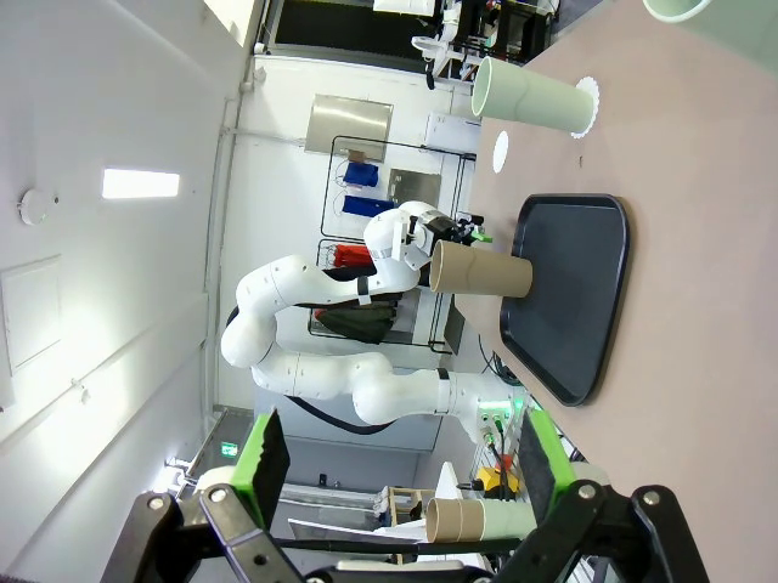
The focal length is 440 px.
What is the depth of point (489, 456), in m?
1.071
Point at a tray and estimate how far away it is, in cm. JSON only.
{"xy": [579, 293], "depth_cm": 53.7}
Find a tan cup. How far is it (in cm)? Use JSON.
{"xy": [480, 272], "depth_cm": 67.5}
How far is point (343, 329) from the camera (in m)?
4.221
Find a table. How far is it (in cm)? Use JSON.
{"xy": [693, 243], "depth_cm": 33.2}
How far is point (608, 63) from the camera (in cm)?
47.9
